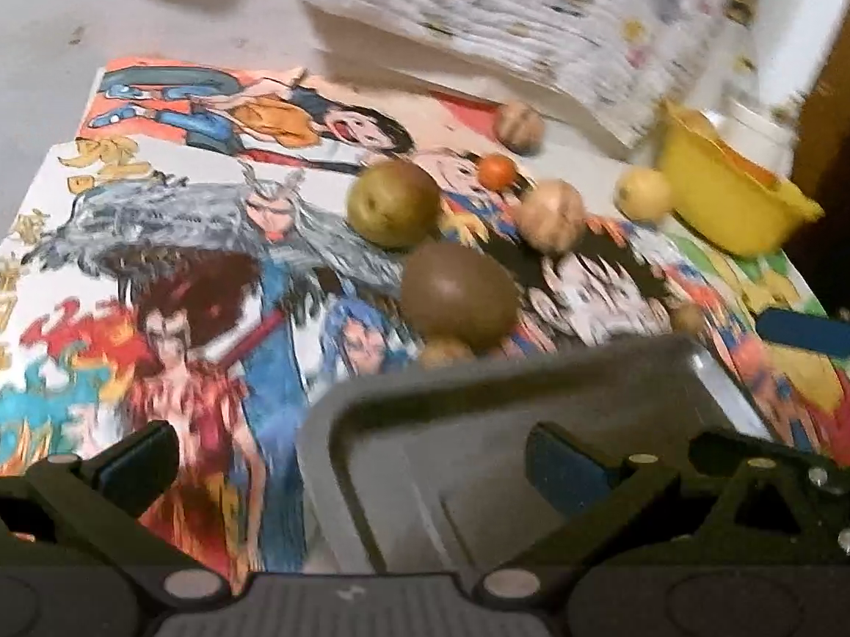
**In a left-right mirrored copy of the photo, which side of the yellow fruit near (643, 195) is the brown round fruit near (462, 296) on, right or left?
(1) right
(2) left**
1

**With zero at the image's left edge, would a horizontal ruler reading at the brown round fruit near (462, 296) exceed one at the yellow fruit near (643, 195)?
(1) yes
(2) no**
2

